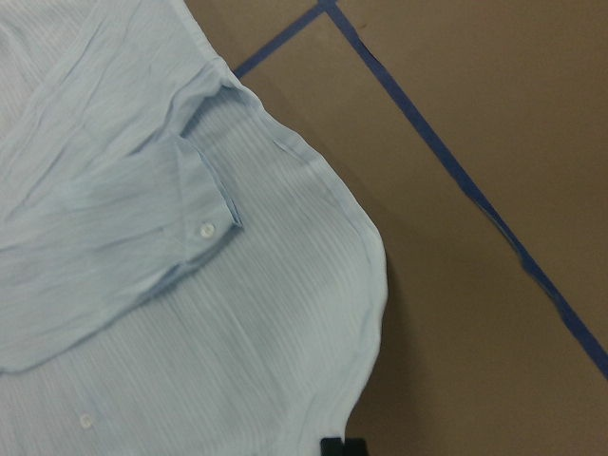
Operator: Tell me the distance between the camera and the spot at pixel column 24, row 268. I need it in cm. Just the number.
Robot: 40.6
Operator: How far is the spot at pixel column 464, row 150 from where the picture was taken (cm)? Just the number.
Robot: 32.4
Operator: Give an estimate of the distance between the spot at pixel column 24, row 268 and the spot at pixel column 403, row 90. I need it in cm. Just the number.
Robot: 37.2
